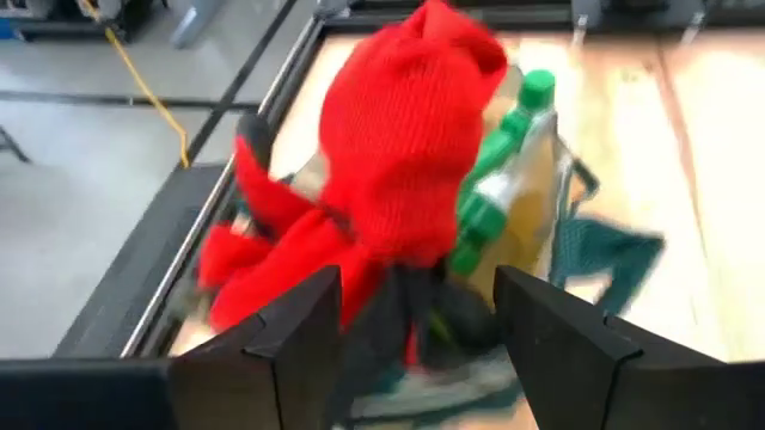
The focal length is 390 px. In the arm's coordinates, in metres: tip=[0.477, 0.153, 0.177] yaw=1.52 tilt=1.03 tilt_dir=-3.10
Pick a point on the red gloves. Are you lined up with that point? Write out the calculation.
Red gloves: pixel (407, 157)
Where the gripper would land, going straight down: (424, 299)
Offset right in the image: about 0.001 m
Offset up in the image: about 0.026 m
Image right, in the arm's axes = (cos(yaw), sin(yaw)) = (cos(1.52), sin(1.52)) = (0.051, 0.999)
Image up, in the arm's axes = (-sin(yaw), cos(yaw)) = (-0.999, 0.051)
Move = offset right * image right + offset up * image up = 0.001 * (0.051, 0.999) + 0.026 * (-0.999, 0.051) = (-0.026, 0.002) m
Target = tip + move = (0.477, 0.153) + (-0.026, 0.002) = (0.451, 0.155) m
Length of the move = sqrt((-0.026)^2 + 0.002^2) = 0.026 m
Lined up (within 0.02 m)? 0.026 >= 0.02, so no
